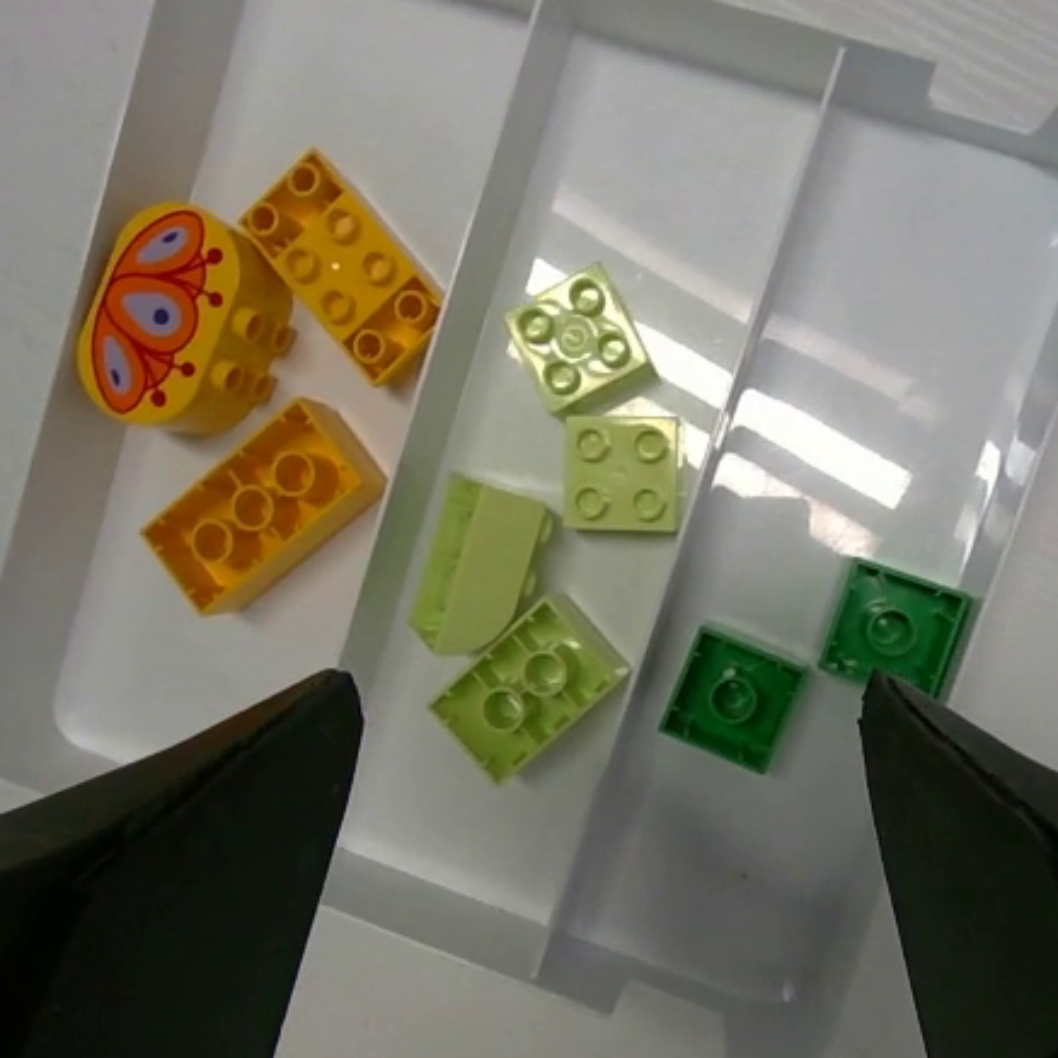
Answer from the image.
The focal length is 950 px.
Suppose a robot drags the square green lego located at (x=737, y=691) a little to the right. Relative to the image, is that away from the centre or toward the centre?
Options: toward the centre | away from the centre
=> away from the centre
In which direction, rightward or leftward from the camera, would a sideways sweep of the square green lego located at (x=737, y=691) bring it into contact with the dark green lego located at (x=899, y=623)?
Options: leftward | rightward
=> rightward
